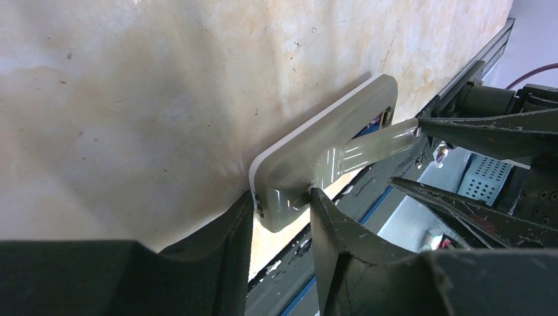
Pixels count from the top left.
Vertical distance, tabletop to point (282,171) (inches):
0.7
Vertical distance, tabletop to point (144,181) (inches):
0.0
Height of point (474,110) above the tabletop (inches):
1.3
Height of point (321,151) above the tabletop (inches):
0.8
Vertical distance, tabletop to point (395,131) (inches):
1.4
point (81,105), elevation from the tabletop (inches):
0.0
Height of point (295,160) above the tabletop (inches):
0.7
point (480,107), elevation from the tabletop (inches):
1.6
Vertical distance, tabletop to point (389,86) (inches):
0.8
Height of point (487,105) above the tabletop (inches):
1.8
